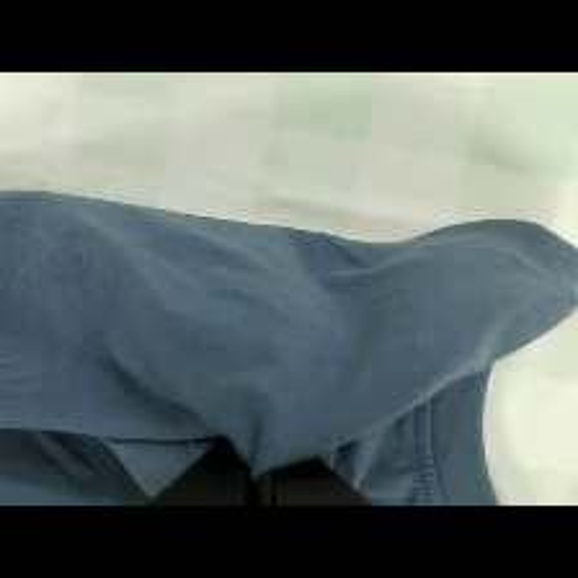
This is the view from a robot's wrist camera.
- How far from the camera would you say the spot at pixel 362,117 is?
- roughly 228 millimetres
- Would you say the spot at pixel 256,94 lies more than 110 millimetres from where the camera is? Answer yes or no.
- yes
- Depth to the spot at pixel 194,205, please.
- roughly 242 millimetres
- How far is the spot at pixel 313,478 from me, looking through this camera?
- roughly 145 millimetres
